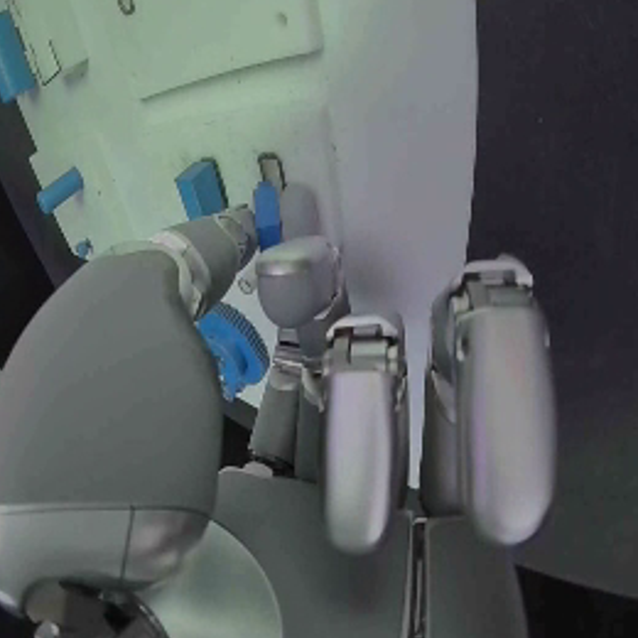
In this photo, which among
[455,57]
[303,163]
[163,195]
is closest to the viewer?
[455,57]

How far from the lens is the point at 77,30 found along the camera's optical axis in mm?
135

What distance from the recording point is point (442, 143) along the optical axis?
0.355ft

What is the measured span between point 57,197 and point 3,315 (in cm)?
87.5

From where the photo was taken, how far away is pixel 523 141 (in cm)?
9.6

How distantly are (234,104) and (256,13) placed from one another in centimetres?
3.9

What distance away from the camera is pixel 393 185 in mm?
126

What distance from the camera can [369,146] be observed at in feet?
0.394

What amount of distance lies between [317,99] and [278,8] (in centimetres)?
3.1

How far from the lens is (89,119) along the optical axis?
18.2 centimetres

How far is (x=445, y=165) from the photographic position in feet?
0.370

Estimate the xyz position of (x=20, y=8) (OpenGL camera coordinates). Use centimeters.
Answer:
(-18.9, 16.8, -12.2)

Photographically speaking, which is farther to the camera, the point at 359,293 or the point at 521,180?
the point at 359,293

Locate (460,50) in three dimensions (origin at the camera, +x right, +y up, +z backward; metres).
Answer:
(0.047, 0.064, -0.088)

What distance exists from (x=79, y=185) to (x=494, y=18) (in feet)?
0.909

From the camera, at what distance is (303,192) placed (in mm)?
135

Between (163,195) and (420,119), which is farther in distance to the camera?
(163,195)

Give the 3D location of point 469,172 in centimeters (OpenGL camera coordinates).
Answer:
(5.5, 3.9, -11.1)

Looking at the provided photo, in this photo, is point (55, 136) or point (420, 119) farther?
point (55, 136)

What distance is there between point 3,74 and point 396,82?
28.9 cm

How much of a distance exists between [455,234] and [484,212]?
0.014m

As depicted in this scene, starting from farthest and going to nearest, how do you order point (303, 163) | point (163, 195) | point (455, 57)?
point (163, 195) → point (303, 163) → point (455, 57)

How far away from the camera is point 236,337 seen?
8.81 inches
